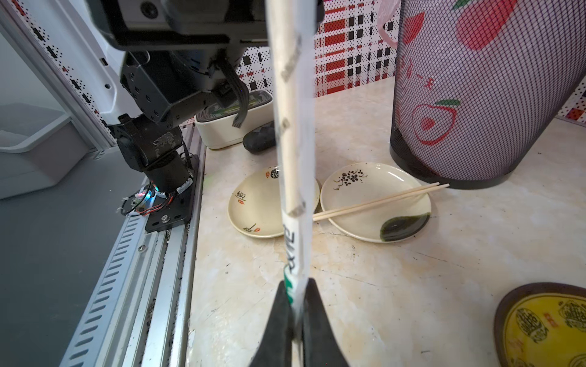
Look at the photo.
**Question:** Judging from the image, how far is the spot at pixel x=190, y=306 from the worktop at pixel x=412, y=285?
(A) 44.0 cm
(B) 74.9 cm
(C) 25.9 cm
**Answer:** C

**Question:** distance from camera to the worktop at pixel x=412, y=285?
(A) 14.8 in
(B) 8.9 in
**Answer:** B

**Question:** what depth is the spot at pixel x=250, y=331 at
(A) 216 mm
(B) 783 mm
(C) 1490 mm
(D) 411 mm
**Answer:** A

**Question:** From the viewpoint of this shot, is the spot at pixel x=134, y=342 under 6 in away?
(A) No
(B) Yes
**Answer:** A

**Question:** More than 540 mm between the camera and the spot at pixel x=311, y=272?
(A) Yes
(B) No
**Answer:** B

